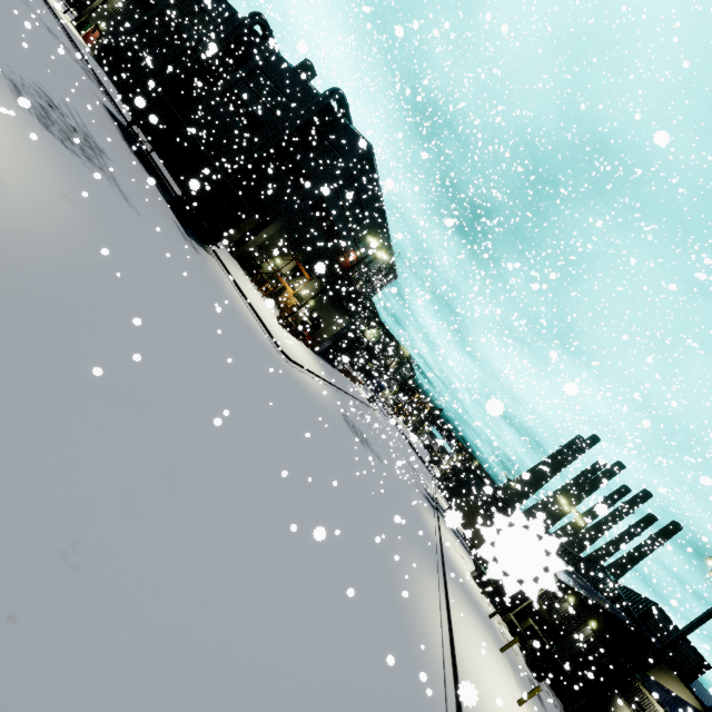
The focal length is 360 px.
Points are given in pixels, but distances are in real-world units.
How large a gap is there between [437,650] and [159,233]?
2015 cm

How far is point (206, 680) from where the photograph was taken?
4.51 meters

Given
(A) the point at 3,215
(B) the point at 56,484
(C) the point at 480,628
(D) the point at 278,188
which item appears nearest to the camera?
(B) the point at 56,484

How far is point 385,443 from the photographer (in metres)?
40.3

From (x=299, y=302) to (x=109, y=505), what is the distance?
3306 cm

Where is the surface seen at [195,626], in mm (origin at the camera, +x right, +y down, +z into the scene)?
(-2194, 3698, 4859)

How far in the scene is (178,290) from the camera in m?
13.4

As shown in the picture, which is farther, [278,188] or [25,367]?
[278,188]

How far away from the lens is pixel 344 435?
2270cm

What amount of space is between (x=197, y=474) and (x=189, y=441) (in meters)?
0.86

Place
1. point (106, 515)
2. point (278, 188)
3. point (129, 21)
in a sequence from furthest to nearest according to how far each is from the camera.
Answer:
point (129, 21), point (278, 188), point (106, 515)

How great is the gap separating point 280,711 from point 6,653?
381cm

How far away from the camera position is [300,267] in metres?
33.9

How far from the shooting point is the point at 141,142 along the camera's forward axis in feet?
94.2

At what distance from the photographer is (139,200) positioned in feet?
56.2

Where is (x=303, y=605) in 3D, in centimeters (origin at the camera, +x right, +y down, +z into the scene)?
(-108, 510, 727)

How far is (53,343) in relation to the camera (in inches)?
239

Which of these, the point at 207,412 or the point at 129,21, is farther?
the point at 129,21

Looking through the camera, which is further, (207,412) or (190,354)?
(190,354)

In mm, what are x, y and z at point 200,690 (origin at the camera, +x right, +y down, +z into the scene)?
(-1904, 4101, 4367)

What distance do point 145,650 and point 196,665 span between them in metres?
0.78

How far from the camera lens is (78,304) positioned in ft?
24.3

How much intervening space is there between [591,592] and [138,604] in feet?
129
